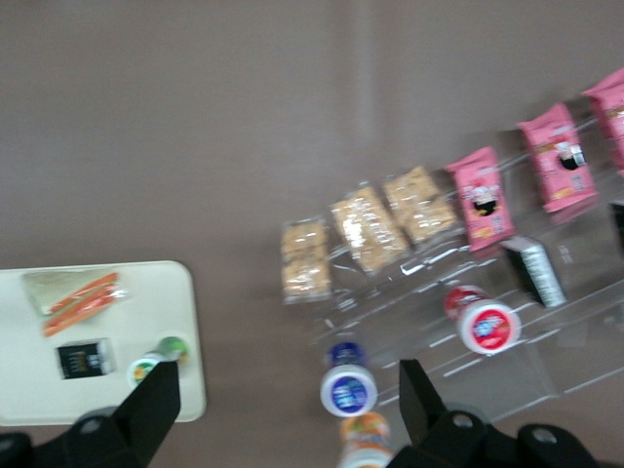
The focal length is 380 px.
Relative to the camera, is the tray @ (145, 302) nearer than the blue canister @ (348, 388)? no
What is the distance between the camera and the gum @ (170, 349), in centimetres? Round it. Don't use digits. fifty-seven centimetres
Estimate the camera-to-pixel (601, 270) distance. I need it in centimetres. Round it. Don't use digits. fifty-four centimetres
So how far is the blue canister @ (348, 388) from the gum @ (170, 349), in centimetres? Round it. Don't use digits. thirty-one centimetres
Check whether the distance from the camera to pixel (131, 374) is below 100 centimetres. yes
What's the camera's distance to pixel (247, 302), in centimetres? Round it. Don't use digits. fifty-eight centimetres
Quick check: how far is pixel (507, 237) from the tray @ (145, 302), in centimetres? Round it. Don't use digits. fifty-four centimetres
